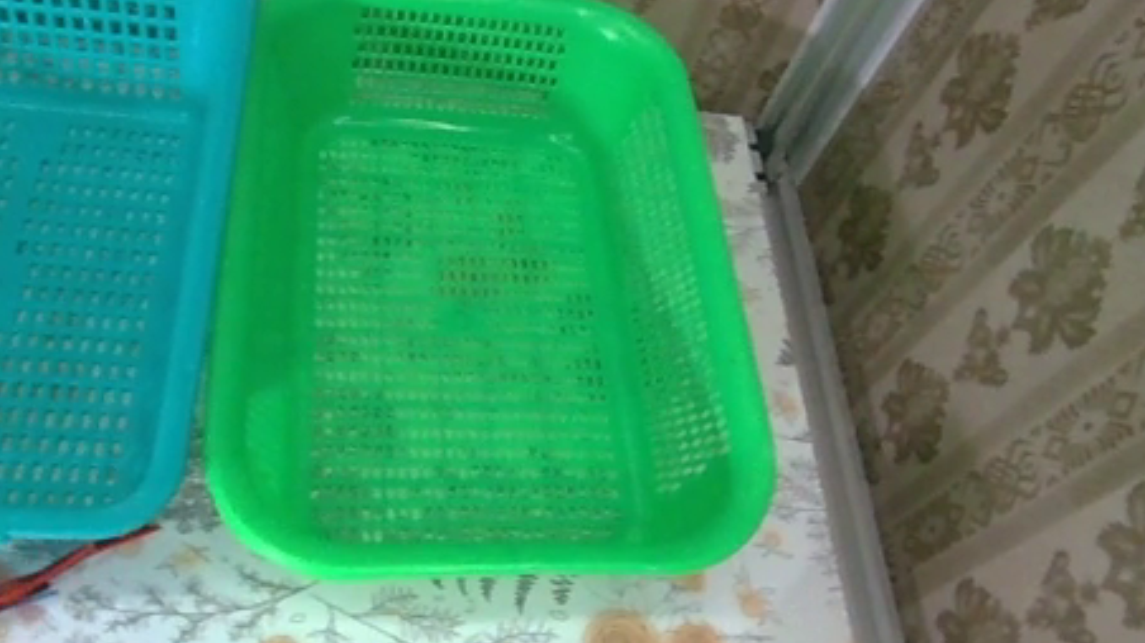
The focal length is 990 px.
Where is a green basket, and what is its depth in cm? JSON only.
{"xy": [485, 368], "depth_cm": 58.2}
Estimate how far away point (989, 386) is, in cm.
54.0
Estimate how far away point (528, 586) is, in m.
0.523
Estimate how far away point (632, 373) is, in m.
0.590
